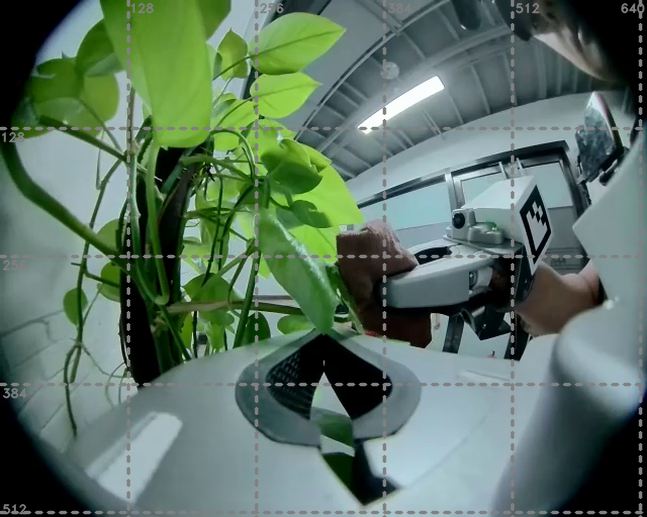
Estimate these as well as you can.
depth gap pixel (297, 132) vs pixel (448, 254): 168cm.
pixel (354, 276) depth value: 12cm.
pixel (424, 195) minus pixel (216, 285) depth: 180cm.
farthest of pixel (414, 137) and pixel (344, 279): Pixel (414, 137).
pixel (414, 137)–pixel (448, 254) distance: 303cm.
